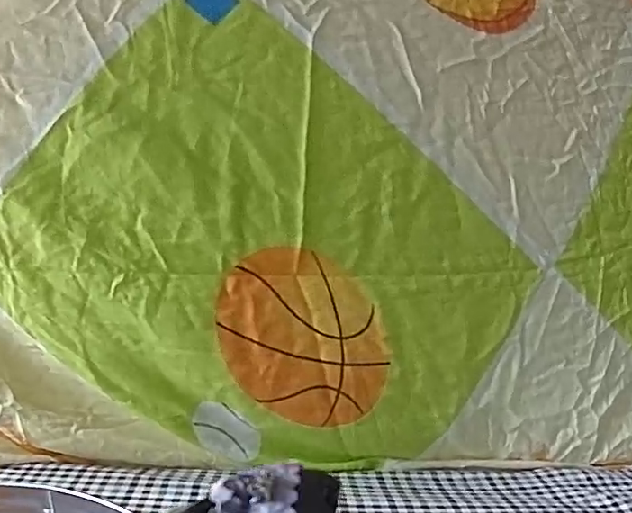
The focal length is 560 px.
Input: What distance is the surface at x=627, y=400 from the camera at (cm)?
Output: roughly 52.5 cm
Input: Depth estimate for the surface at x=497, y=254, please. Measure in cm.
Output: roughly 50.1 cm
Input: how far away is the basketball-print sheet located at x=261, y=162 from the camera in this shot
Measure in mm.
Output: roughly 462 mm
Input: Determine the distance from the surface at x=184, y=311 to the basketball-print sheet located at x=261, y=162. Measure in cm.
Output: roughly 14.2 cm
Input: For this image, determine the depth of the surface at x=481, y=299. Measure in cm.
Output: roughly 49.8 cm
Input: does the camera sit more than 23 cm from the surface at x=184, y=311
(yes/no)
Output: yes
